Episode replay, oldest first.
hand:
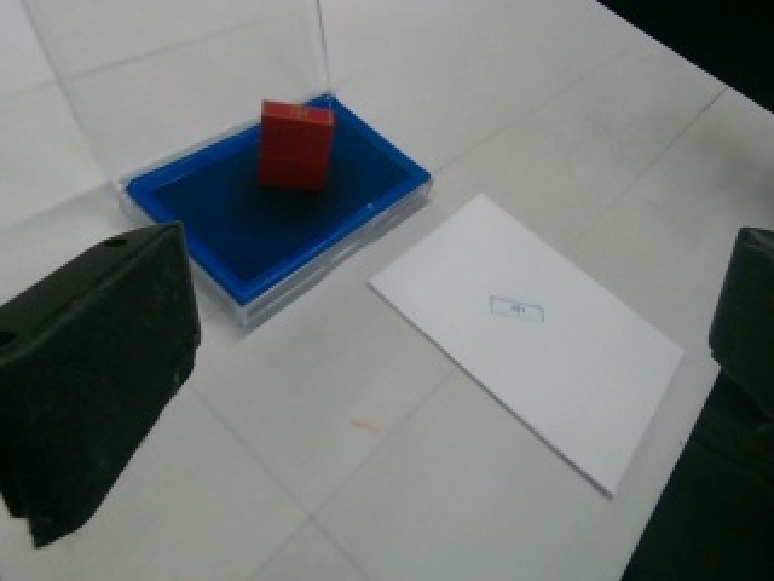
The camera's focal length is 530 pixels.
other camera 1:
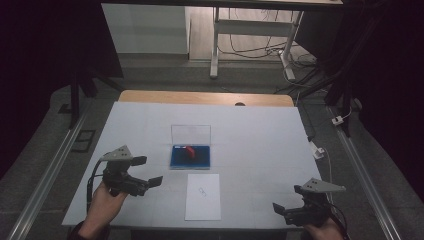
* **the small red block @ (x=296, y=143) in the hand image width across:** 3.2 cm
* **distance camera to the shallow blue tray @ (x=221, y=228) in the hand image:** 24.0 cm
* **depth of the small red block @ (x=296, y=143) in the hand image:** 24.3 cm
